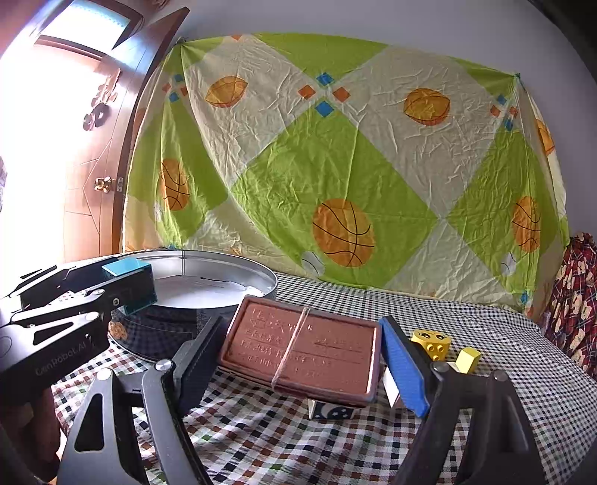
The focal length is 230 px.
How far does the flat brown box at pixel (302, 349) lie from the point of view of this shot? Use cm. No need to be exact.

Roughly 10 cm from the viewpoint.

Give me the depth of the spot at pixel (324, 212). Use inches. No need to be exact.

About 21 in.

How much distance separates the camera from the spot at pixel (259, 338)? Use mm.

I'd say 101 mm.

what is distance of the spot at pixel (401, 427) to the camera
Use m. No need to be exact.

0.15 m or so.

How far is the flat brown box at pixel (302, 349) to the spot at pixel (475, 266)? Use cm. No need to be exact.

Close to 59 cm.

